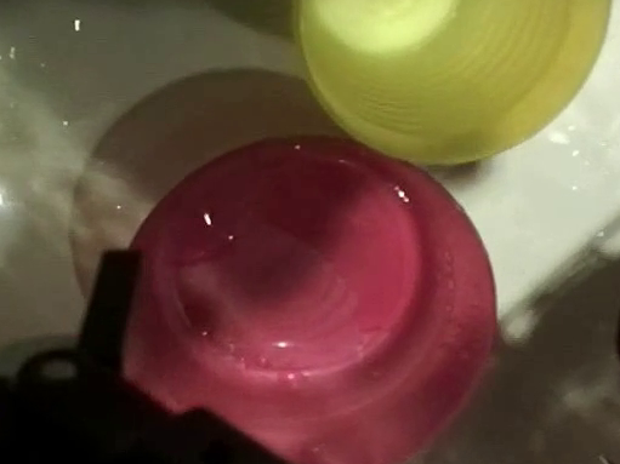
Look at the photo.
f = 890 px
Q: Range to the point at column 317, row 107 in inches? Round it. Don't use digits.
A: twelve inches
Q: I'm wondering how far the point at column 511, row 51 is from the point at column 487, row 225. (in inches) Round it. Don't use digits.
A: four inches
Q: The point at column 18, row 337 and the point at column 511, row 51: which one is nearer to the camera?
A: the point at column 511, row 51
Q: Measure the point at column 18, row 337 to the point at column 517, row 341, straight line. (in inches) Round it. Don't use digits.
A: seven inches
